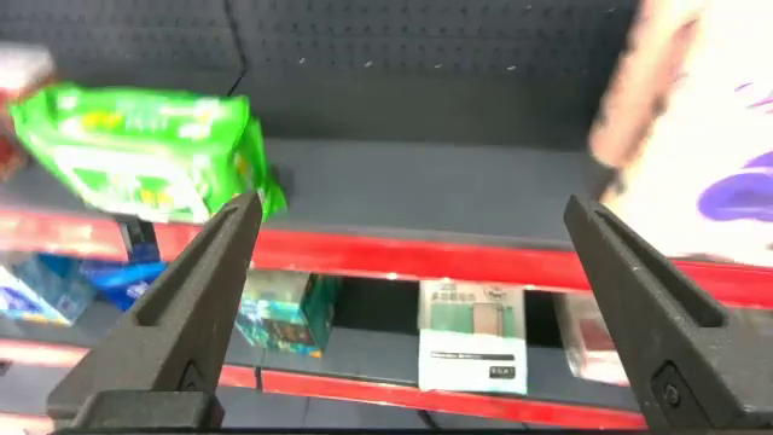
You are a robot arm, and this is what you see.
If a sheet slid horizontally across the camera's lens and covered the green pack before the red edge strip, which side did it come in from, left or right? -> left
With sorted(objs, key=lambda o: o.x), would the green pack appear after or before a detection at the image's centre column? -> before
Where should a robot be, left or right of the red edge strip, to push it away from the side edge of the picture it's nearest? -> right
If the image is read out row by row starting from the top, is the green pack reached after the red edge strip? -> no
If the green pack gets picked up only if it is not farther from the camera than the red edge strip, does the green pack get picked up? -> yes
